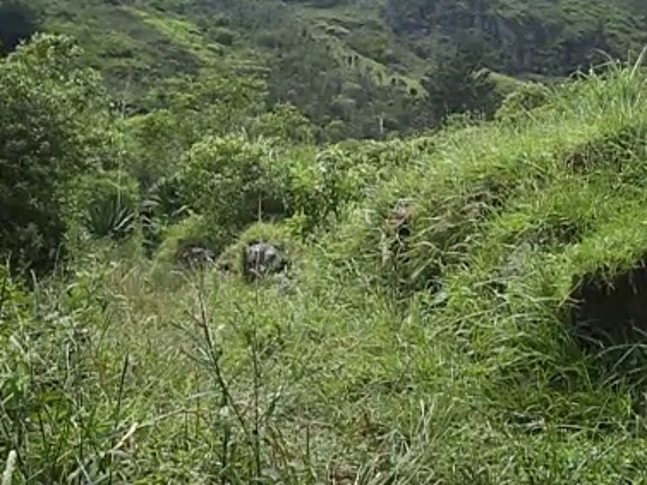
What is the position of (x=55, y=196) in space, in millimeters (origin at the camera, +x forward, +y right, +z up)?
(9499, -2694, 469)

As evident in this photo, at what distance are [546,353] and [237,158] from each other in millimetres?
7380

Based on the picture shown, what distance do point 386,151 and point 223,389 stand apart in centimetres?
683

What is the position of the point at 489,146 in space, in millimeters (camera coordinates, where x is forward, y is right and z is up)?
(4830, 882, 509)

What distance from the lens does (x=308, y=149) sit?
10888 millimetres

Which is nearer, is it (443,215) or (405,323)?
(405,323)

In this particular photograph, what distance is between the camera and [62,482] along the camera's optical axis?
78.3 inches

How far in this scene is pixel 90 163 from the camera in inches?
401

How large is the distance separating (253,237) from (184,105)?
18.8 metres

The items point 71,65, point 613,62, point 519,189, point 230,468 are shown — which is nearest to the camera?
point 230,468

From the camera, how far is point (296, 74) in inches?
1790

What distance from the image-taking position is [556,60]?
50.1m

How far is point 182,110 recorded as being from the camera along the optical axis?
78.5ft

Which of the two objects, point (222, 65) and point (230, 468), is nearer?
point (230, 468)

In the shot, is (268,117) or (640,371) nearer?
(640,371)

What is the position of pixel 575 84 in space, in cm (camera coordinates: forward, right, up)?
(543, 151, 95)

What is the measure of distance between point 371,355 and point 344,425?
77 cm

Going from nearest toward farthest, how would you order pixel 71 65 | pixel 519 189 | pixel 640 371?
1. pixel 640 371
2. pixel 519 189
3. pixel 71 65

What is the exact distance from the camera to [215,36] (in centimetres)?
5172

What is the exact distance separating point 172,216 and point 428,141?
269 inches

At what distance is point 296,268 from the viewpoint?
576 cm

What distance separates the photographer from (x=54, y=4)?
47531mm

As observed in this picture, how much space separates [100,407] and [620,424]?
1481 mm
